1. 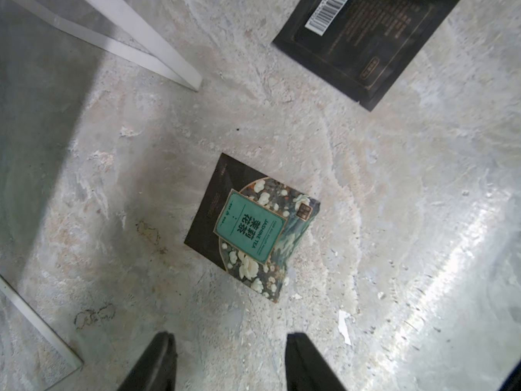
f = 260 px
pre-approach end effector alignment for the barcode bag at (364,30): 3.7 inches right, 4.1 inches up.
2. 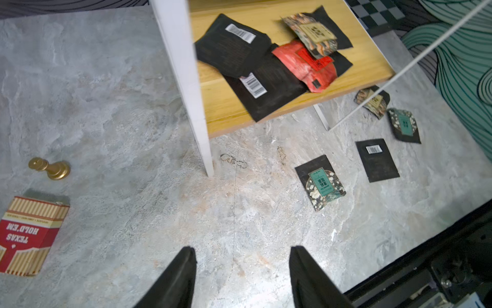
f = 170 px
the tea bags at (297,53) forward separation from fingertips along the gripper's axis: 7.2 inches.
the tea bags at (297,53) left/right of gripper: Right.
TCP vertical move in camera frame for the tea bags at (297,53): Up.
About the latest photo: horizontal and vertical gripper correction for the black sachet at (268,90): 1.2 inches right, 2.4 inches up.
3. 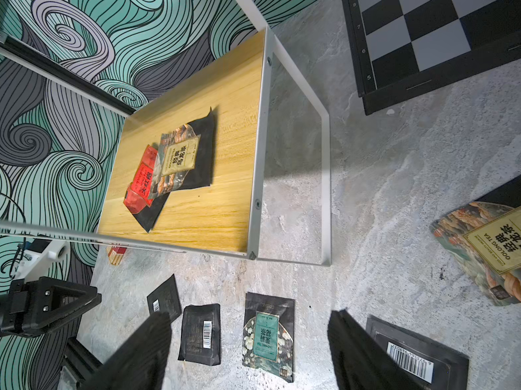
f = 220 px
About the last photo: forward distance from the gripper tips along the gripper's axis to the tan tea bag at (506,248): 3.5 inches.
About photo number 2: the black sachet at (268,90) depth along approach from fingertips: 5.8 inches.
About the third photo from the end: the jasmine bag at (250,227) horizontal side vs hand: Right.
